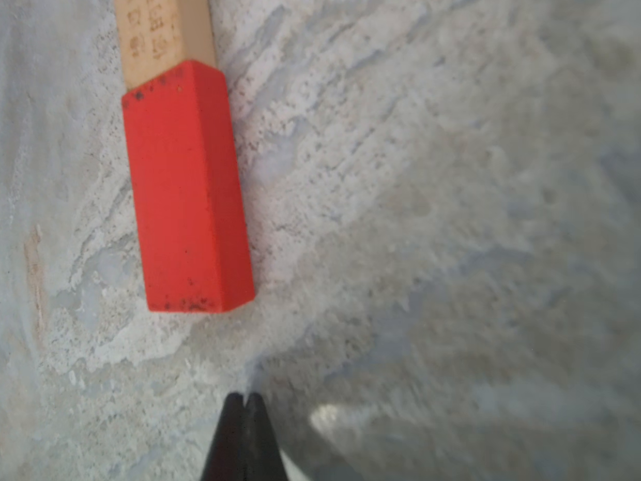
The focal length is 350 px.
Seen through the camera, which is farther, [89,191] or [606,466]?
[89,191]

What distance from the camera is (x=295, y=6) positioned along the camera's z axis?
8.4 centimetres

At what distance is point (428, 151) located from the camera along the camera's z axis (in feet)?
0.253

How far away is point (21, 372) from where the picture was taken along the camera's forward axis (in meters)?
0.159

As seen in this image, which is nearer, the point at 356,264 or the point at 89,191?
the point at 356,264

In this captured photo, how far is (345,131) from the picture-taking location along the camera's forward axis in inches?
3.27

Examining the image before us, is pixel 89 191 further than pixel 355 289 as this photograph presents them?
Yes

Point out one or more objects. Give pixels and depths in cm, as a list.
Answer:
- red block (190,189): 8.4 cm

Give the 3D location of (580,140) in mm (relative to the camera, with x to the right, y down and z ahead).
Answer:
(43, -16, 69)

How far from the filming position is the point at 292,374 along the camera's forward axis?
0.311 ft

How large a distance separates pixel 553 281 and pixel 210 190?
0.071 meters

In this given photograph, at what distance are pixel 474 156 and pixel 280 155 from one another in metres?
0.043

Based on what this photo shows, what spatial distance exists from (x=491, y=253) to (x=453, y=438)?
0.037 m

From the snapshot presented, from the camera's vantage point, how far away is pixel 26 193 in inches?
5.64

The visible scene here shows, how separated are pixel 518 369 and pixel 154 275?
8.5 cm

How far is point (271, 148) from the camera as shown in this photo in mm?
91

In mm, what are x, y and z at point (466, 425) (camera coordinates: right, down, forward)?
(28, 34, 81)

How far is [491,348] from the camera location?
7.7 centimetres
